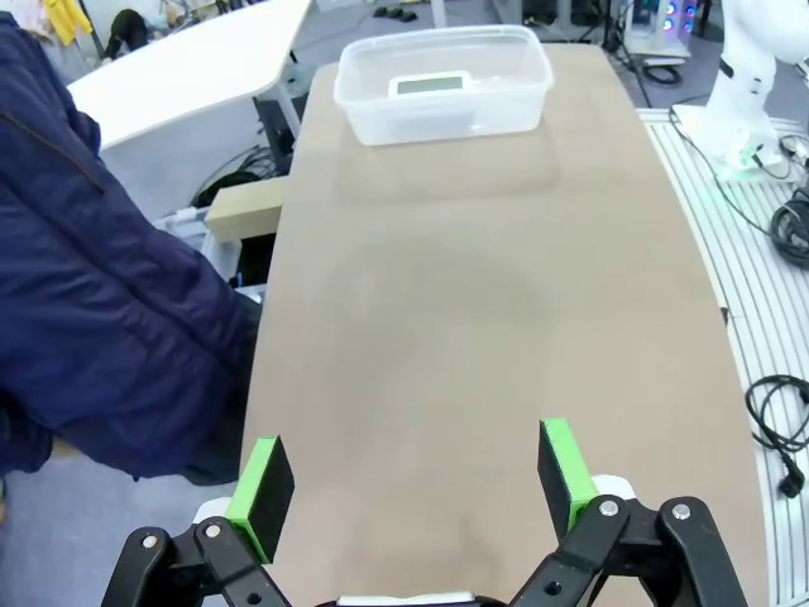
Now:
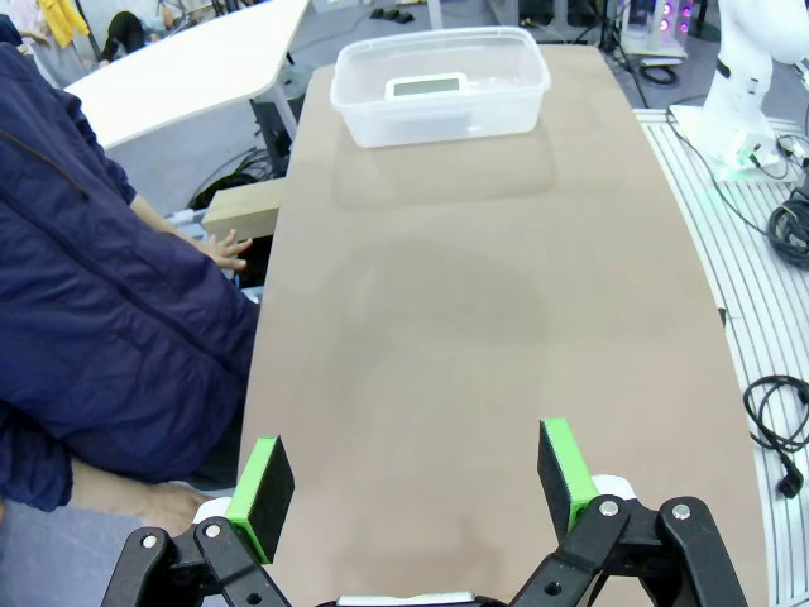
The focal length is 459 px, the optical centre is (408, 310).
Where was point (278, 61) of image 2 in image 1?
[282, 59]
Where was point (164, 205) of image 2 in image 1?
[167, 203]
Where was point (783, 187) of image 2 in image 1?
[785, 187]
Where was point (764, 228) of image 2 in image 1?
[766, 228]
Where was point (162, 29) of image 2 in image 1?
[165, 27]
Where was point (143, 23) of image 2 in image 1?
[146, 21]
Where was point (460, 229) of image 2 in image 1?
[463, 227]
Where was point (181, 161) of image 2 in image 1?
[184, 158]
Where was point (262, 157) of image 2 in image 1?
[265, 155]
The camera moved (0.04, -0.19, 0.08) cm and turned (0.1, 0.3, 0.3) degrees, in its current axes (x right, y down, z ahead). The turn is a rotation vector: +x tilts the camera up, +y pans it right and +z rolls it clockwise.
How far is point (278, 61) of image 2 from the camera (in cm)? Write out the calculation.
In image 1: (282, 59)
Lens distortion: too large to triangulate
Estimated depth ≈ 93.4 cm
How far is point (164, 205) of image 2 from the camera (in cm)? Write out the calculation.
In image 1: (167, 203)
Lens distortion: too large to triangulate
Estimated depth ≈ 212.1 cm
